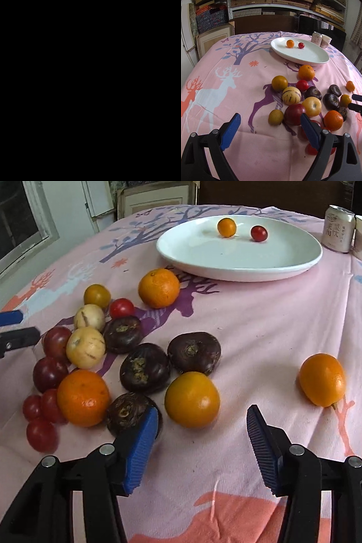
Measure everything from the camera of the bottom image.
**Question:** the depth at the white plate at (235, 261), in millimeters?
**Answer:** It's 267 millimeters away.

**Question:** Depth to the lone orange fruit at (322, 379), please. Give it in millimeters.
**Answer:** The camera is 121 millimeters from the lone orange fruit at (322, 379).

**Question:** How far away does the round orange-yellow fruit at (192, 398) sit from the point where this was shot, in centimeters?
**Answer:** Its depth is about 12.9 centimeters.

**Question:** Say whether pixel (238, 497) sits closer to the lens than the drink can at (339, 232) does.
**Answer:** yes

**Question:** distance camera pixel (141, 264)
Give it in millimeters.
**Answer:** Roughly 314 millimeters.

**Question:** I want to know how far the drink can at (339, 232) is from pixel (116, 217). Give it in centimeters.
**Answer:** Somewhere around 160.2 centimeters.

